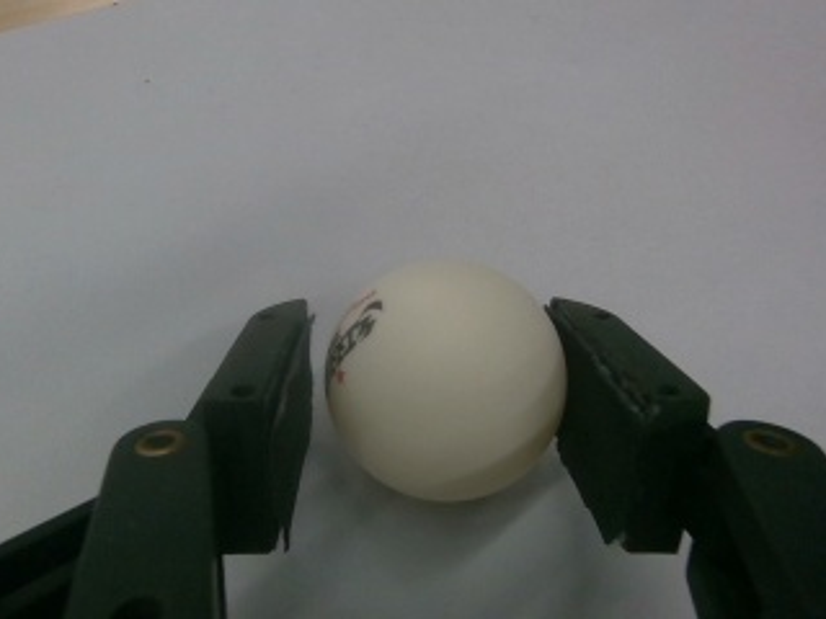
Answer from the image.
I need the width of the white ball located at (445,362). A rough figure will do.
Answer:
0.03 meters
